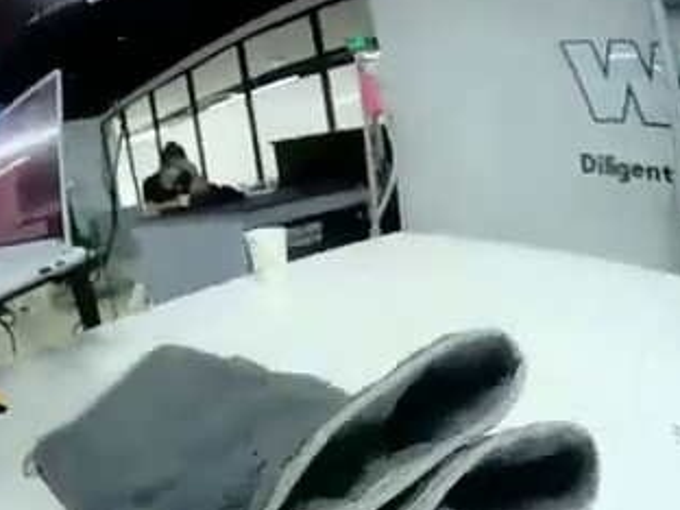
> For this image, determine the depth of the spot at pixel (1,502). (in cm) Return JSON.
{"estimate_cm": 23.1}
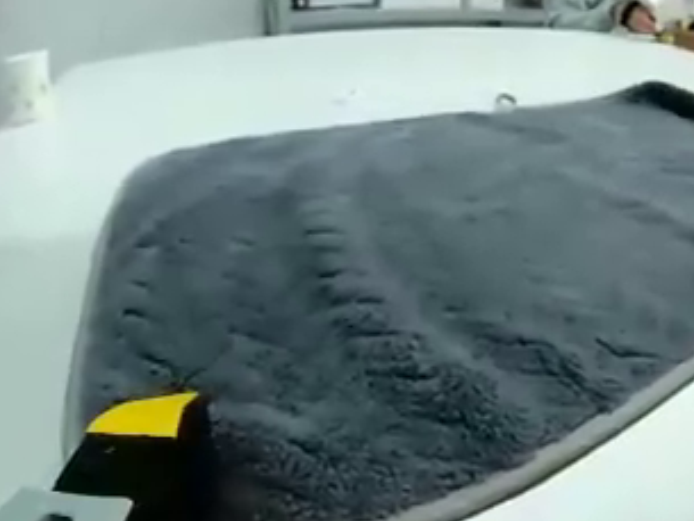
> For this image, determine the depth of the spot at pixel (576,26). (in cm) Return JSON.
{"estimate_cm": 137.0}
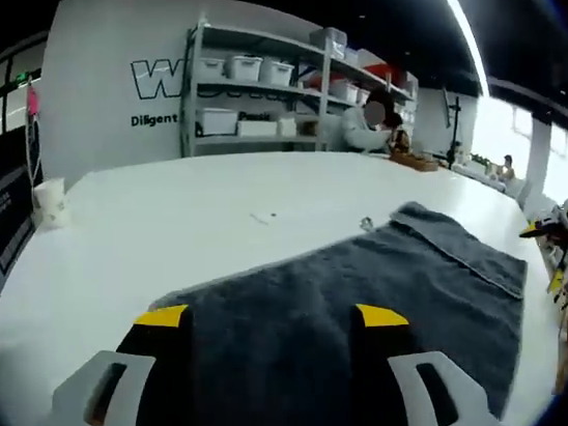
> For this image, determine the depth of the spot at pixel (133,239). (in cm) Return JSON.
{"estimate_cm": 26.2}
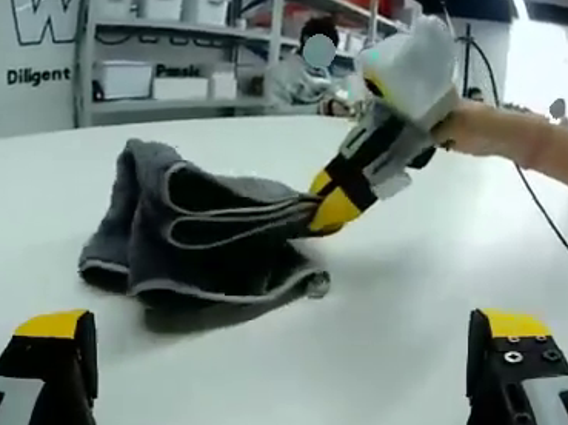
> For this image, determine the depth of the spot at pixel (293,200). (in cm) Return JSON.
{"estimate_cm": 28.1}
